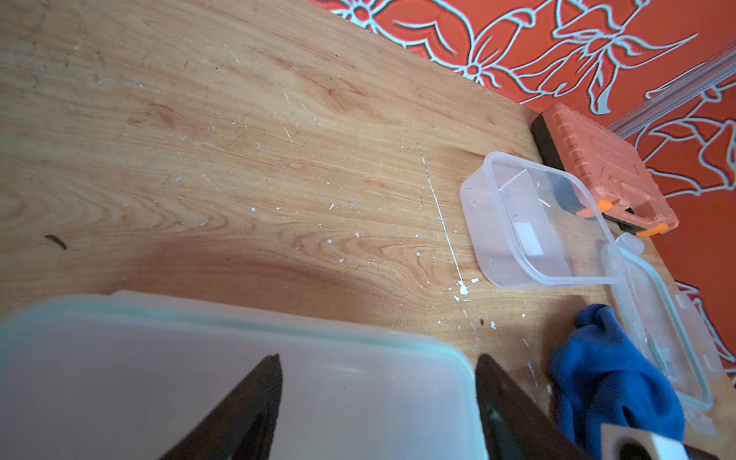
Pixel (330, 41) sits 33 centimeters from the camera.
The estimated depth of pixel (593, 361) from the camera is 24 centimeters.
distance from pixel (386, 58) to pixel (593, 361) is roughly 41 centimeters
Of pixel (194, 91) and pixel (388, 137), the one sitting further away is pixel (388, 137).
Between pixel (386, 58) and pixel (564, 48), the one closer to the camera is pixel (386, 58).
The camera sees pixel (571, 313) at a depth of 32 centimeters.
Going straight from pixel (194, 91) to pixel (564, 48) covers 61 centimeters.
